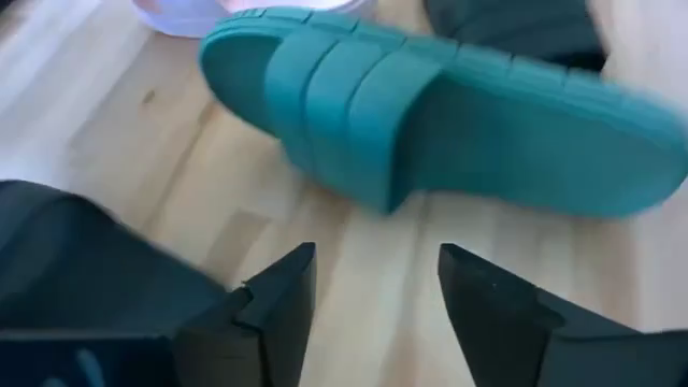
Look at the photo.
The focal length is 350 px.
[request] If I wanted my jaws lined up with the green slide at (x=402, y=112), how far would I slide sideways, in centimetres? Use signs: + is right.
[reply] 1.4
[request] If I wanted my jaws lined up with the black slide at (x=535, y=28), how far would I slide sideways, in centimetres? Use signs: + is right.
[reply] 11.2
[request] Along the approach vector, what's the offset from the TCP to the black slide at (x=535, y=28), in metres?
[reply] 0.152
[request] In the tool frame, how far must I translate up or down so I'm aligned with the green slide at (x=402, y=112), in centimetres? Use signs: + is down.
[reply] -3.8
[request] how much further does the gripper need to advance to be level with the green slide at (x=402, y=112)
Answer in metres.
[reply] 0.061
